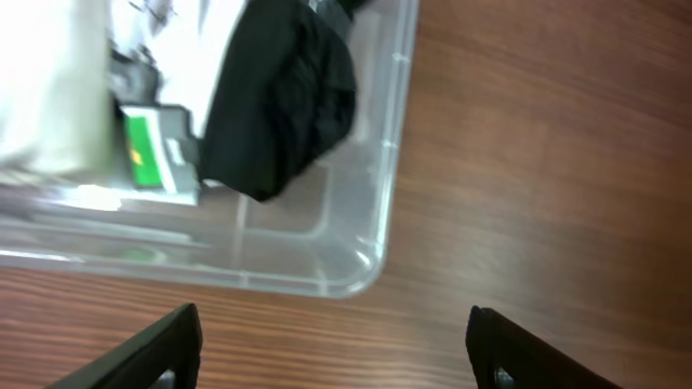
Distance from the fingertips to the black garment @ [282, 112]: 5 inches.
